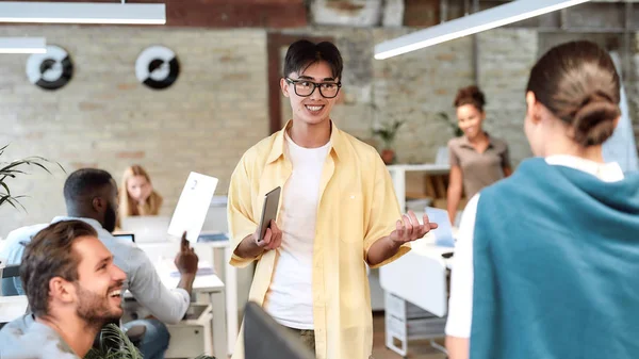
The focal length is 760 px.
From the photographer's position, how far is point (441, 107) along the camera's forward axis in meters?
7.84

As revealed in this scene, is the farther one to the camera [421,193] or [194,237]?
[421,193]

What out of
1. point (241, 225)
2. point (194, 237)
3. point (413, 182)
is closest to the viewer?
point (241, 225)

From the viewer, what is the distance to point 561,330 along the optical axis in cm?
124

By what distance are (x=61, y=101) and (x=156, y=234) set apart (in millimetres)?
2933

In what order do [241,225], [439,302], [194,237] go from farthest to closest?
[439,302]
[194,237]
[241,225]

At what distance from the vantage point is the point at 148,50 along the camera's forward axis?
7.14 m

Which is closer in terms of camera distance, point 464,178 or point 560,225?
point 560,225

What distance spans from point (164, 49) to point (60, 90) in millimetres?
1025

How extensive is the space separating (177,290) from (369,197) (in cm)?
134

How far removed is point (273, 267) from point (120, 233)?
1870 millimetres

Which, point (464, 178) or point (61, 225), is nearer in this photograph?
point (61, 225)

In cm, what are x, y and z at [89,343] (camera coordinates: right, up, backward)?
(-55, -39, -181)

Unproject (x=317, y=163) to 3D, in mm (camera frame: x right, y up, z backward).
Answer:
(-5, 46, -2186)

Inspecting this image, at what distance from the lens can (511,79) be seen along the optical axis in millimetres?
7832

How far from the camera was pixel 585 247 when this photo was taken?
1.24 m

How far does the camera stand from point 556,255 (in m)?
1.22

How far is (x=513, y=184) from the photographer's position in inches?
49.6

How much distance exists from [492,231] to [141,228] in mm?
3647

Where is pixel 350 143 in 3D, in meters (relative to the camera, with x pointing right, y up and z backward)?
(0.09, 0.11, -2.24)

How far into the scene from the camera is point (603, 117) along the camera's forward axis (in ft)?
4.25

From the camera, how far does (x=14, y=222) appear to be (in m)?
2.95

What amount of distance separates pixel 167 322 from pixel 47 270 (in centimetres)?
145
